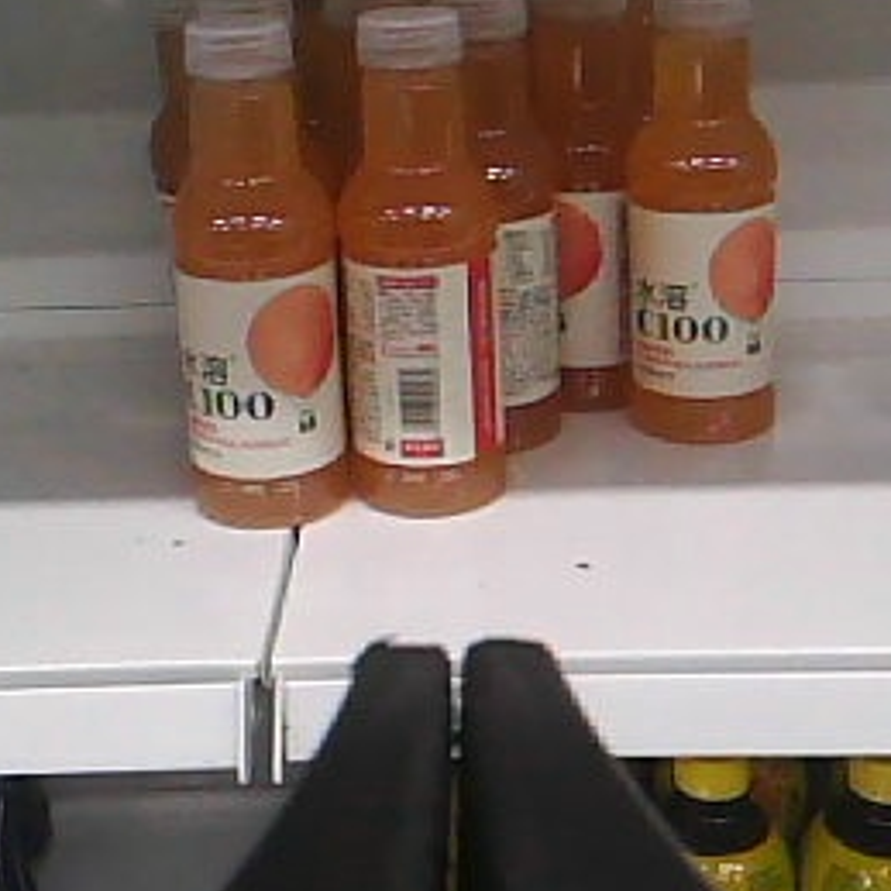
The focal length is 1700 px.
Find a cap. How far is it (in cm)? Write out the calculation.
Pixel: (249, 43)
Opposite edges: (189, 51), (291, 42)
Span in the image = sqrt((291 - 189)^2 + (51 - 42)^2) = 102 px
Physical span: about 3.8 cm
Depth = focal length * physical span / span in the image = 1700 * 3.8 / 102 = 63.3 cm
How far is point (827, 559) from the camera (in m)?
0.637
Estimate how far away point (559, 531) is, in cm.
66.6
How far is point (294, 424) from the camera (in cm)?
66.4
